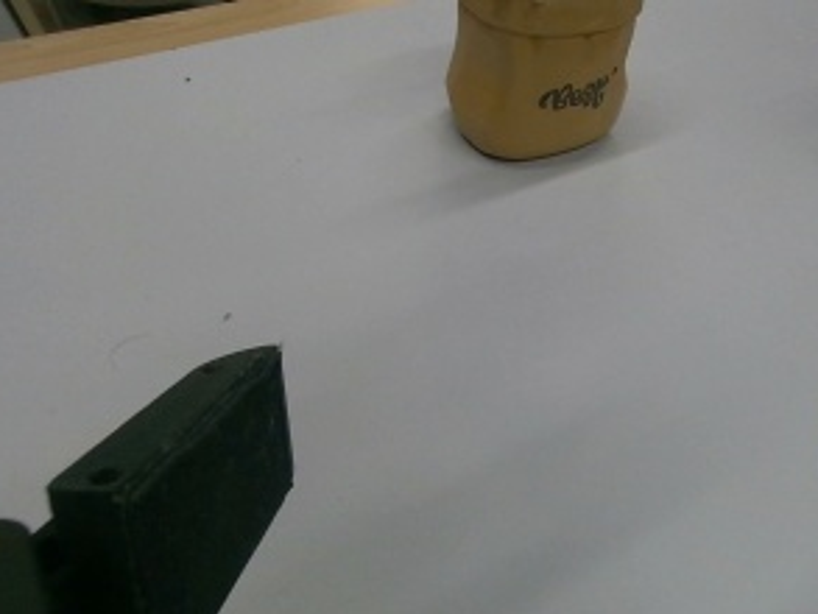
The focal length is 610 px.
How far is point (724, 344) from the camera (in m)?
0.221
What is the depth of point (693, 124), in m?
0.312
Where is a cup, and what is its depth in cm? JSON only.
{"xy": [543, 85], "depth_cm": 25.3}
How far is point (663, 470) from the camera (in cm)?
18.8
